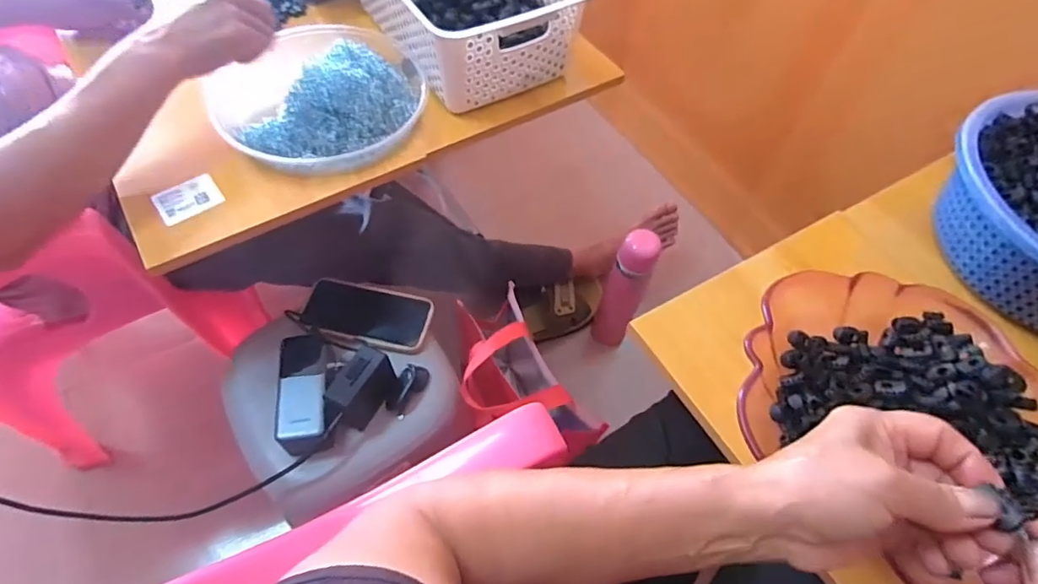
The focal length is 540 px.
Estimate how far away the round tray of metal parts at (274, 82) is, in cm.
61.0
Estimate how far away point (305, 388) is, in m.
0.600
